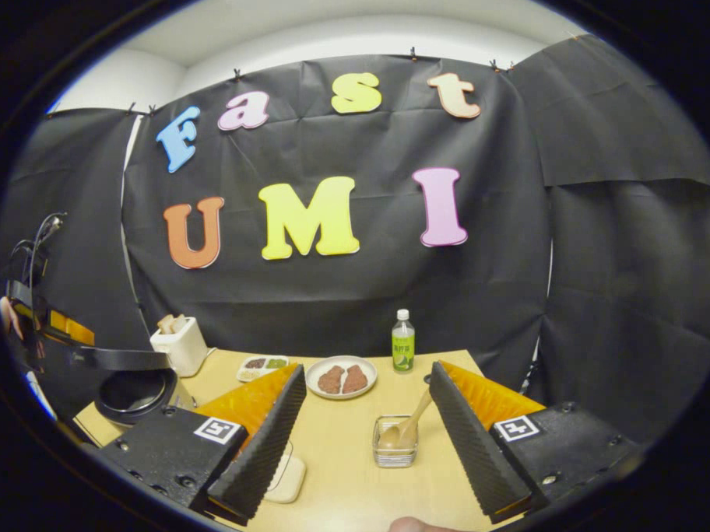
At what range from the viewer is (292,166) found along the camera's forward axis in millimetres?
854

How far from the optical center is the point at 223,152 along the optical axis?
2.692 feet

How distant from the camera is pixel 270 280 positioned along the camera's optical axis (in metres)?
0.893

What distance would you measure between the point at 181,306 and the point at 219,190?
58.4cm

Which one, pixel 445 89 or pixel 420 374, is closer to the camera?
pixel 420 374

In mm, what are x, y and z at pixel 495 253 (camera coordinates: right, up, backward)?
(534, 58, -841)

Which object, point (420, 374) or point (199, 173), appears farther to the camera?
point (199, 173)

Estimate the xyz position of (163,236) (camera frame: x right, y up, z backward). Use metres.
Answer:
(-0.827, 0.151, -0.837)

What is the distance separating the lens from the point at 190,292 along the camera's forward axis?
0.885 m

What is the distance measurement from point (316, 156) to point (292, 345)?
0.827 m

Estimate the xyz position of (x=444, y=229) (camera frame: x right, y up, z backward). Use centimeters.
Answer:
(32.0, 15.1, -84.0)

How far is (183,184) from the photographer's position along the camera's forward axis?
0.819m

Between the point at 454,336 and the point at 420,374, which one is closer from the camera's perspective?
the point at 420,374

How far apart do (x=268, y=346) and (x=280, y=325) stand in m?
0.126

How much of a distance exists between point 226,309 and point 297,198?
1.868 ft

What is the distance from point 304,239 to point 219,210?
0.379 metres

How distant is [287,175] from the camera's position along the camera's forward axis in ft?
2.820

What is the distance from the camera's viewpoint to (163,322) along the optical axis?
62.7 cm

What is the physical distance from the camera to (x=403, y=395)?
54.8 centimetres

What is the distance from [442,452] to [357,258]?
0.720 meters

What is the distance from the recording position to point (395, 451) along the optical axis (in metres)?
0.307
